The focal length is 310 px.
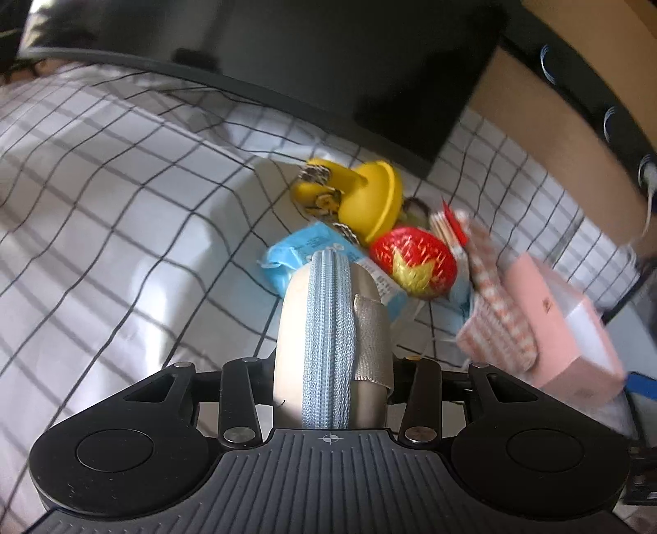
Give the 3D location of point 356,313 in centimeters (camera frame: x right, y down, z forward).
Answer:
(0.9, 1.3, 9.6)

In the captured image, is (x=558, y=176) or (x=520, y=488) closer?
(x=520, y=488)

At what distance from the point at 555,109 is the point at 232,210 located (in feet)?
1.605

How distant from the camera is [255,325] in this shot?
194 mm

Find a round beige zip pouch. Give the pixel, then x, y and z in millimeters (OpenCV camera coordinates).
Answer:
[329, 328], at (0, 17, 90)

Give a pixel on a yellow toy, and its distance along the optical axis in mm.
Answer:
[361, 197], 280 mm

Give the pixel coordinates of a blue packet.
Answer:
(304, 250)

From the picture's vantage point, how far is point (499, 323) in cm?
25.3

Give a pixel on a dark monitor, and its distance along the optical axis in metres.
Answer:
(329,73), 0.260 metres

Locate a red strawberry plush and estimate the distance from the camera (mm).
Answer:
(415,263), 240 mm

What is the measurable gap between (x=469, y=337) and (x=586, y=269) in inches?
16.62

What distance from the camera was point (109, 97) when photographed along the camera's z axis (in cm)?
21.9

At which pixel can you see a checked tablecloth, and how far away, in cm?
[102,206], 17.2 cm

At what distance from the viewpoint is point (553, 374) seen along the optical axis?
0.250m

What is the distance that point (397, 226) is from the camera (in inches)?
10.77

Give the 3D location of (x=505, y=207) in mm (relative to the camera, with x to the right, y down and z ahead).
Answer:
(275, -101, 411)

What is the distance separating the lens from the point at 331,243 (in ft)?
0.757

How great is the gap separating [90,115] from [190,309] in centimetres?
23.3

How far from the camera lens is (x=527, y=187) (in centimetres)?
39.8

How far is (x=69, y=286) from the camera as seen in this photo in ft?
0.459

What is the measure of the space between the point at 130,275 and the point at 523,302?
425 millimetres

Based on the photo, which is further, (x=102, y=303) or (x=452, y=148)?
(x=452, y=148)

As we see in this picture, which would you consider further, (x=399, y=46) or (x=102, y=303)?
(x=399, y=46)
